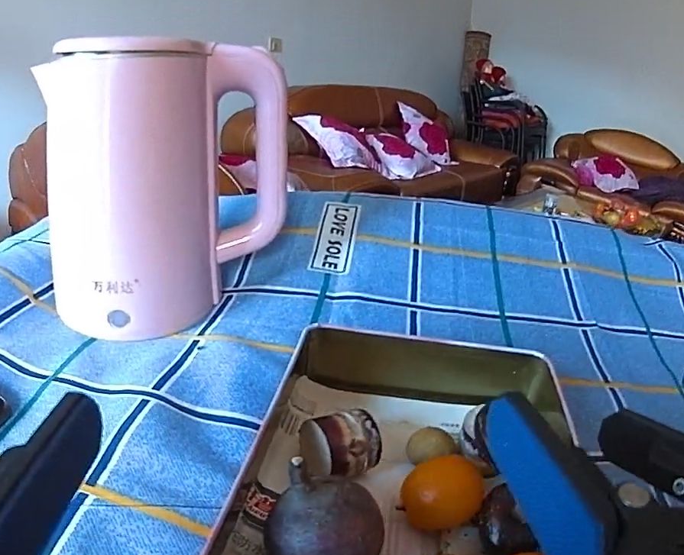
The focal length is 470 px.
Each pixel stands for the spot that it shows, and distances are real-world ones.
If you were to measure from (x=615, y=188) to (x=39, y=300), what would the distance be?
3478 mm

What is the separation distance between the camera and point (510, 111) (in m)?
3.637

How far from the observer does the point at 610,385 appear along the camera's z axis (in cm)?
30.9

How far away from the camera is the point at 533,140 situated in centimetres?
377.9

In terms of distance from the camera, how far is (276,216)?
363 mm

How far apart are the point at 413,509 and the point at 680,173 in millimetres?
3987

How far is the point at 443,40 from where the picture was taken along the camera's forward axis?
3811 mm

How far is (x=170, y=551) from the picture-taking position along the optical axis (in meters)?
0.167

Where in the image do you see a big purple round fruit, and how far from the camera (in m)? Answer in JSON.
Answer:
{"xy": [322, 536], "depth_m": 0.150}

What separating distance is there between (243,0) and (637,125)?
337.5 cm

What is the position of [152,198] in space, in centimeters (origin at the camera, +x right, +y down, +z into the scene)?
(-12.7, -5.3, 29.4)

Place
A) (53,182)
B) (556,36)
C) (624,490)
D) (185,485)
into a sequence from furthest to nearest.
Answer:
(556,36)
(53,182)
(185,485)
(624,490)

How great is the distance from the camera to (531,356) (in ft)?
0.866

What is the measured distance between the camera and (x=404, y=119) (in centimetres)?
307.5

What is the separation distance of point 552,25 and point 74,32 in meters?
3.946

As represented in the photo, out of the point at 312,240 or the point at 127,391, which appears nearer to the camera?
the point at 127,391

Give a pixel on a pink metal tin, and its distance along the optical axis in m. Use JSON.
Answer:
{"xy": [427, 356], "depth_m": 0.276}

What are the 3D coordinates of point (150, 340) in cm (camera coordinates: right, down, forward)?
(-13.9, 4.7, 32.0)

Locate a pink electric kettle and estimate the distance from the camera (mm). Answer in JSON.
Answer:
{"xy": [146, 192], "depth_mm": 290}

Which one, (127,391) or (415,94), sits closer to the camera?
(127,391)
